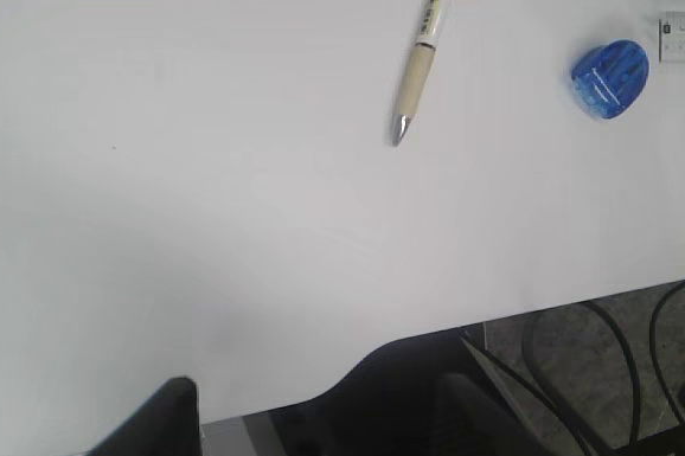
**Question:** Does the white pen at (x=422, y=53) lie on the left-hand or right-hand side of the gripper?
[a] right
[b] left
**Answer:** [a] right

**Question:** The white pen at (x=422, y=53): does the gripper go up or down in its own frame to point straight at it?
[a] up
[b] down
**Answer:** [a] up

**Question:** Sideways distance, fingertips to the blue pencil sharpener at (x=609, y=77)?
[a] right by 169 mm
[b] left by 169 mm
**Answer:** [a] right by 169 mm

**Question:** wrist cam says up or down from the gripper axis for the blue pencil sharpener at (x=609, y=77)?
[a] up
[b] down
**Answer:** [a] up

